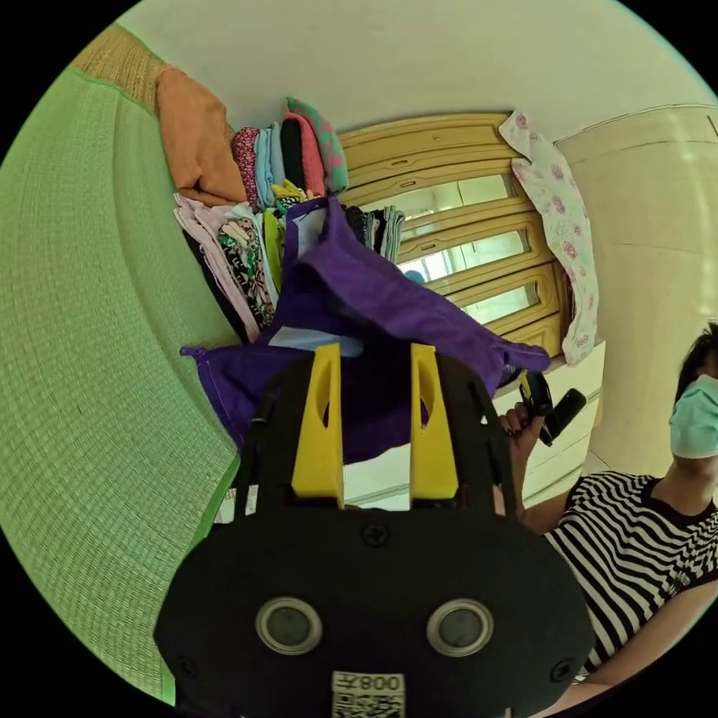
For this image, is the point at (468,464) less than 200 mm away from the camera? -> yes
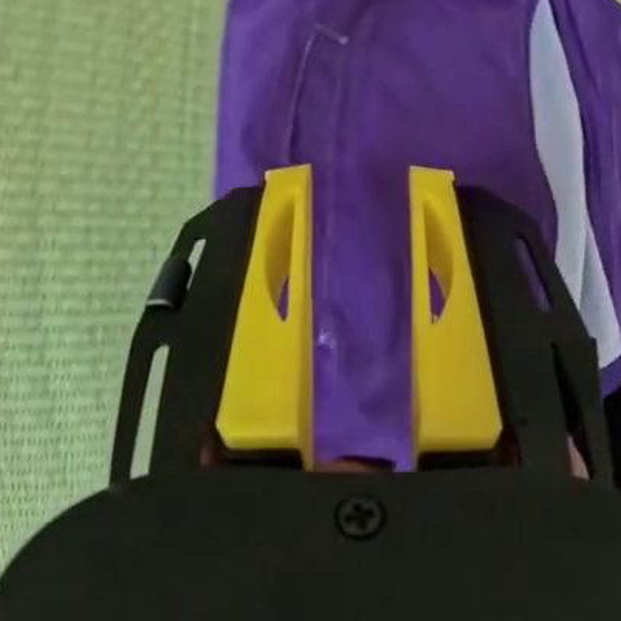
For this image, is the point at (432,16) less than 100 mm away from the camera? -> no
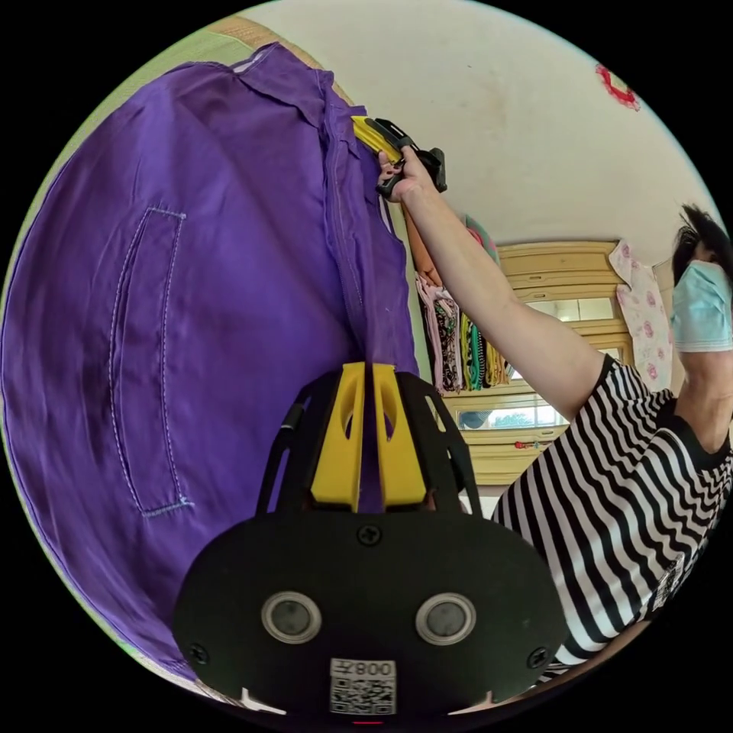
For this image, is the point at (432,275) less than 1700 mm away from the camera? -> yes
